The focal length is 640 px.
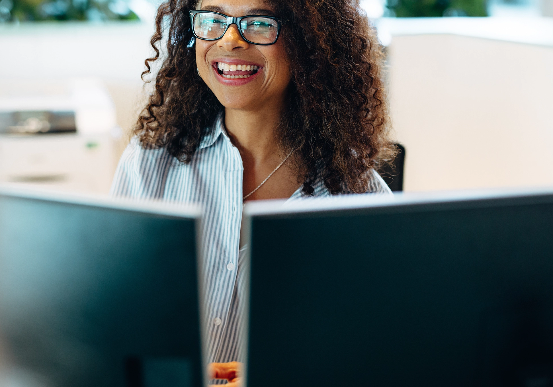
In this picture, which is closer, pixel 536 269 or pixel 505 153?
pixel 536 269

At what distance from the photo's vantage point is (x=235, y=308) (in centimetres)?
116

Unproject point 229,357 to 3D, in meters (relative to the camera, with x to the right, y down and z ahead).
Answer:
(-0.09, 0.31, 1.20)

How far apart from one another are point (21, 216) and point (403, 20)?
3.05m

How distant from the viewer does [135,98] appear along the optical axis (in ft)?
9.42

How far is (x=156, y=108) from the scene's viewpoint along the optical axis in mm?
1491

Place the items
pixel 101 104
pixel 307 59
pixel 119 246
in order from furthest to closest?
pixel 101 104 → pixel 307 59 → pixel 119 246

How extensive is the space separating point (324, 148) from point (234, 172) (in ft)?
0.70

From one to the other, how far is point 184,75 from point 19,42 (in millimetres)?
1742

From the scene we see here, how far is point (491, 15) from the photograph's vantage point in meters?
4.25

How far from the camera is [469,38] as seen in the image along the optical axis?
226cm

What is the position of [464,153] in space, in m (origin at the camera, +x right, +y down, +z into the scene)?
(0.70, -0.15, 2.33)

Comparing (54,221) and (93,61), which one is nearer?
(54,221)

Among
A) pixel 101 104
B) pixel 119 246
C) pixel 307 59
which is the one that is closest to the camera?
pixel 119 246

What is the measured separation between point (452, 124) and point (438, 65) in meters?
0.26

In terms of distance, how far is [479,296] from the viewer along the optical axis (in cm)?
59

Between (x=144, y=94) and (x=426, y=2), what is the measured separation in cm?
284

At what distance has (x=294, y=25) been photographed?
1.29 metres

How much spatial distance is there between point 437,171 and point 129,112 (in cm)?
142

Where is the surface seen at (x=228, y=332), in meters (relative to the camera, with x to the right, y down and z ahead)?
(-0.09, 0.25, 1.18)

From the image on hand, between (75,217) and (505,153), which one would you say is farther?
(505,153)

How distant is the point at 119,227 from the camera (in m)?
0.55

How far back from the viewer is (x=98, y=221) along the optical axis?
1.80 ft
